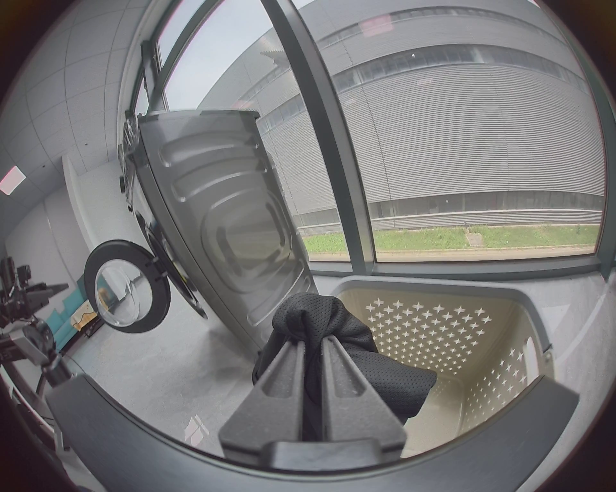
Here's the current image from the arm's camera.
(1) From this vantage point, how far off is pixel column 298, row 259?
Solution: Seen from the camera, pixel column 298, row 259 lies at a depth of 616 mm.
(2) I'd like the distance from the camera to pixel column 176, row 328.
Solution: Pixel column 176, row 328 appears at a camera distance of 901 mm.
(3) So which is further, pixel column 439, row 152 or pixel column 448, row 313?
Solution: Between pixel column 439, row 152 and pixel column 448, row 313, the object deeper in the scene is pixel column 439, row 152.
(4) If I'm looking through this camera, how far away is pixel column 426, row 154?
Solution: The camera's distance to pixel column 426, row 154 comes out to 471 mm.
